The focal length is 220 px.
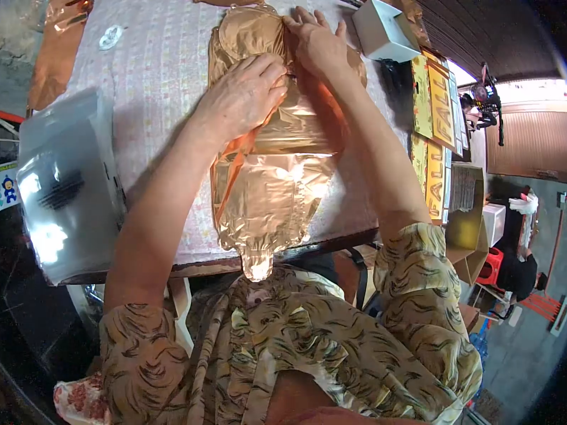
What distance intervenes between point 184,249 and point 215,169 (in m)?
0.12

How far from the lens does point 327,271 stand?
51.2 centimetres

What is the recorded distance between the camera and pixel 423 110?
12.57 inches

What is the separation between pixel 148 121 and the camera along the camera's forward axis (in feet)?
0.81

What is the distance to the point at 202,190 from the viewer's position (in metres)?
0.28

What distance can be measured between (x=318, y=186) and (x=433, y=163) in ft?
0.93

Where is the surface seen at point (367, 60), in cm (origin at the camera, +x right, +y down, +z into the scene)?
(16.9, -28.5, 32.1)

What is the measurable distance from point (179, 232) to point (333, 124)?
11.23 inches

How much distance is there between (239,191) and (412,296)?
0.867ft

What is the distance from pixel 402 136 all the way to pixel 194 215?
0.39 meters

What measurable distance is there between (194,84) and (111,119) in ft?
0.44

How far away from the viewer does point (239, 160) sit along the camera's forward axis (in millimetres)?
284

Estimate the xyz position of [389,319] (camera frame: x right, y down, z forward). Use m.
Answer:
(0.137, 0.132, 0.227)

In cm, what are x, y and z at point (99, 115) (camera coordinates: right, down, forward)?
(-26.5, -14.6, 21.2)

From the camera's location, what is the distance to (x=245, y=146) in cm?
28.2

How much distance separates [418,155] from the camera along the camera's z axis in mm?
367

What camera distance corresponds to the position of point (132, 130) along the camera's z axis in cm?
23.8

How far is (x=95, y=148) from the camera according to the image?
215mm
